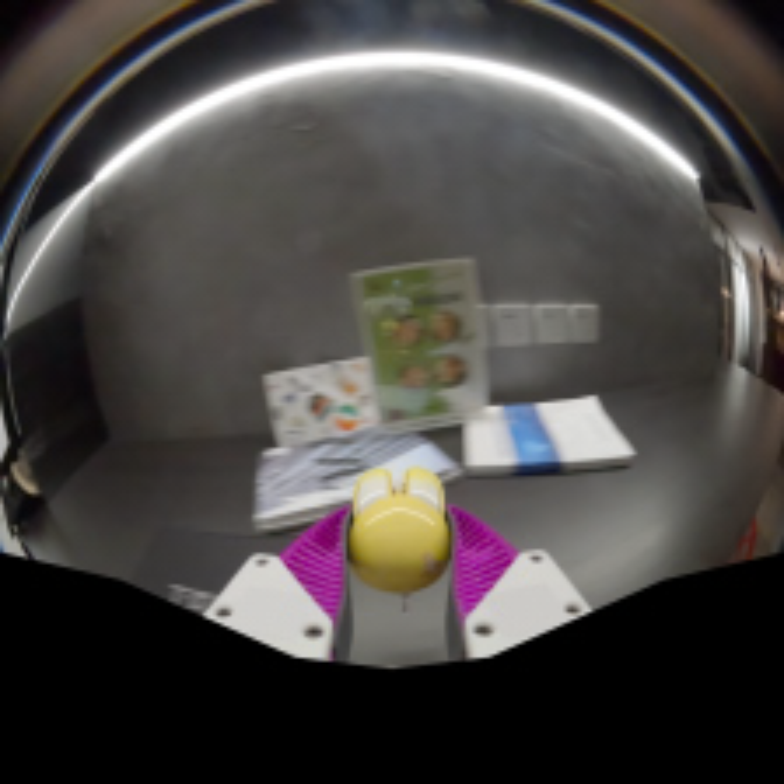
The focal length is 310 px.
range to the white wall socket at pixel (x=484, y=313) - 60.8 centimeters
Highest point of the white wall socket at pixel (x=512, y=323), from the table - 23.1 centimeters
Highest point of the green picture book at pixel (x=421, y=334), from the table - 30.8 centimeters
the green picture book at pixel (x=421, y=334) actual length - 31.1 centimeters
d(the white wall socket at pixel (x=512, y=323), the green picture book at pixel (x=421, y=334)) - 22.4 centimeters
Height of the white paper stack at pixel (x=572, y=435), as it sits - 3.3 centimeters
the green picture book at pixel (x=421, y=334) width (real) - 21.4 centimeters
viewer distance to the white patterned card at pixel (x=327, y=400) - 61.2 centimeters
